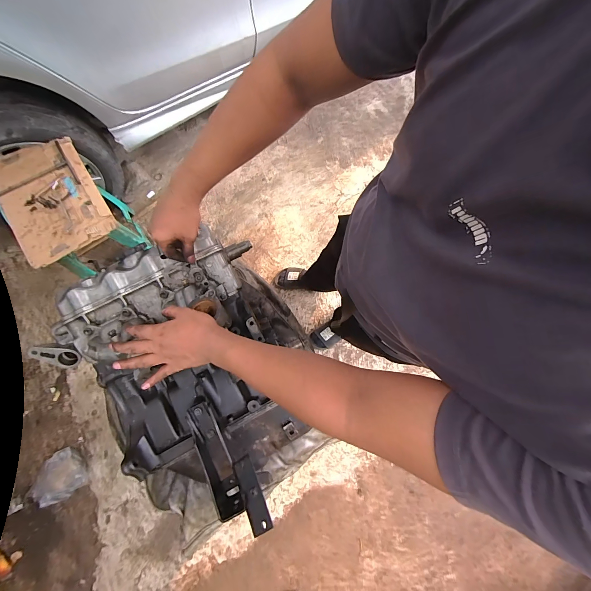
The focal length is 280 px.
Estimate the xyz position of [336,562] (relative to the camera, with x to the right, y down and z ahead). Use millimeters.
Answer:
(156, 1020, 1075)

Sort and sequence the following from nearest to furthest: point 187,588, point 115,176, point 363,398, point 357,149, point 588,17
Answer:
point 588,17 → point 363,398 → point 187,588 → point 115,176 → point 357,149

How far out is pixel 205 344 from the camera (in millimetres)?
400

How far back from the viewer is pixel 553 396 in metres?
0.150

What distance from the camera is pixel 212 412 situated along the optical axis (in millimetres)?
523

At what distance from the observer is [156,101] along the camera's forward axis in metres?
1.066

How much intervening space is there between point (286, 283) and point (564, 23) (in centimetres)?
121.1

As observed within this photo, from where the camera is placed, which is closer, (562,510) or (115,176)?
(562,510)

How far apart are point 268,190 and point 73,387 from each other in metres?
1.284

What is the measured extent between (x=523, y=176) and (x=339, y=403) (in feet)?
0.771

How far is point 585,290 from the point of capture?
133 millimetres

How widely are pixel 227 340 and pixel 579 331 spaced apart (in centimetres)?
34.5

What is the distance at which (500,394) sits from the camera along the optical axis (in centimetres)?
18.1

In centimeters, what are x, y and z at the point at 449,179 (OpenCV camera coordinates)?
(10.4, -7.8, 18.9)

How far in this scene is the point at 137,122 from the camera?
42.83 inches

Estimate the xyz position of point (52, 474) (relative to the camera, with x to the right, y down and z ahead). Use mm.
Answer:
(-909, 670, 1056)

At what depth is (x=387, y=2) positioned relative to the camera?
0.675ft

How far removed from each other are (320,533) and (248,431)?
0.867m

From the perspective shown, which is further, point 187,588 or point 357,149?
point 357,149

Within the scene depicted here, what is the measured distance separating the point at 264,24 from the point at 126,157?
877 mm

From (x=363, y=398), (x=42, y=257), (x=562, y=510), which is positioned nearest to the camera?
(x=562, y=510)

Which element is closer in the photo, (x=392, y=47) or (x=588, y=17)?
(x=588, y=17)

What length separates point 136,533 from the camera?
1.093m
